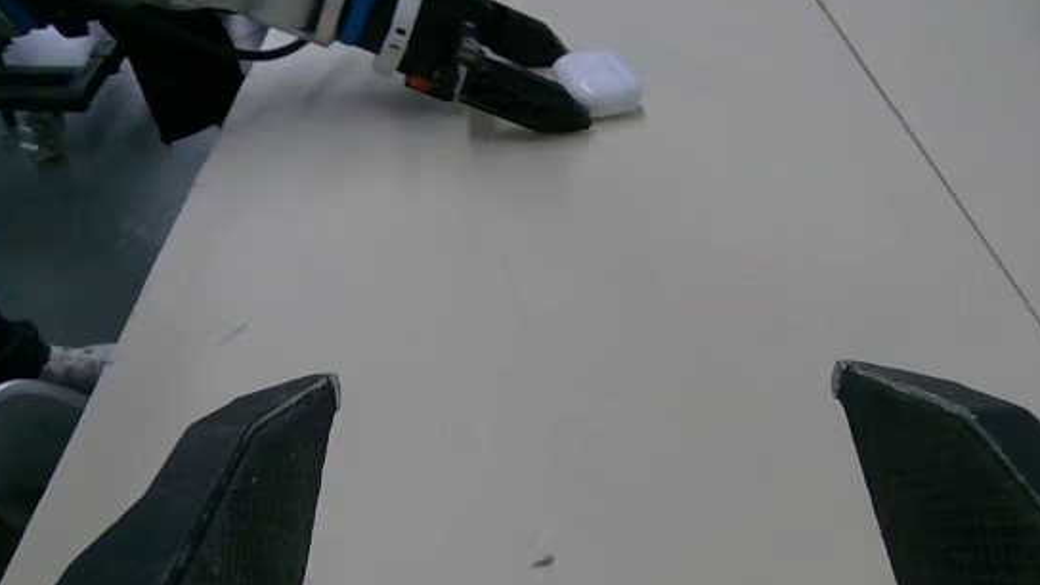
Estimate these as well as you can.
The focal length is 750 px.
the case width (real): 5 centimetres
